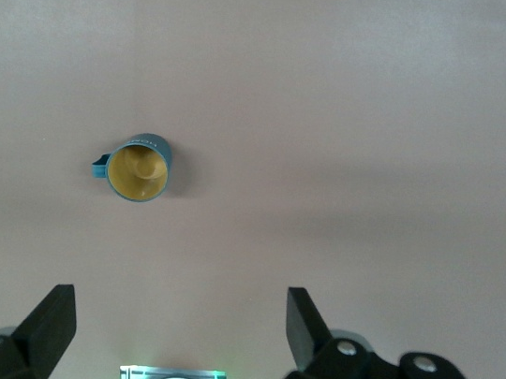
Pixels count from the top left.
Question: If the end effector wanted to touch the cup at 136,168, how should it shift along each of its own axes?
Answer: Left: 9.7 cm, up: 0.4 cm, forward: 40.5 cm.

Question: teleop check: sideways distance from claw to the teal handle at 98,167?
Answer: Left: 13.5 cm.

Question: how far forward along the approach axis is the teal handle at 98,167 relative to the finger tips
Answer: 33.5 cm.

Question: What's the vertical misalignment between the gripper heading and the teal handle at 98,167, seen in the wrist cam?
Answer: Up: 1.6 cm.

